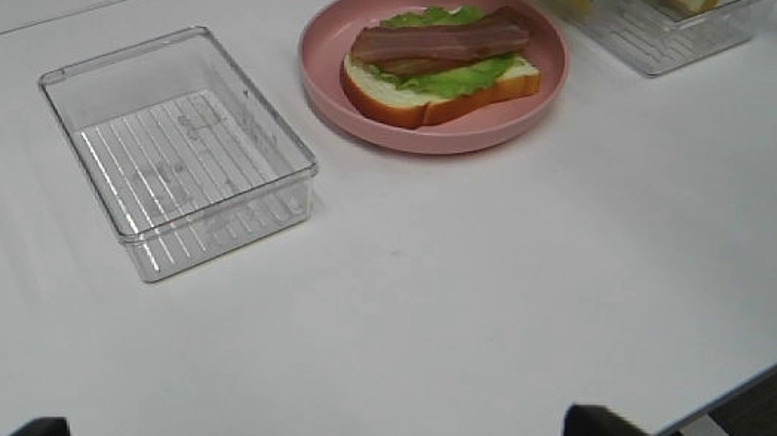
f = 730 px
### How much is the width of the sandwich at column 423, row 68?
14.7 cm

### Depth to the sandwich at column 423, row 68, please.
55.3 cm

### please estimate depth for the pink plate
61.7 cm

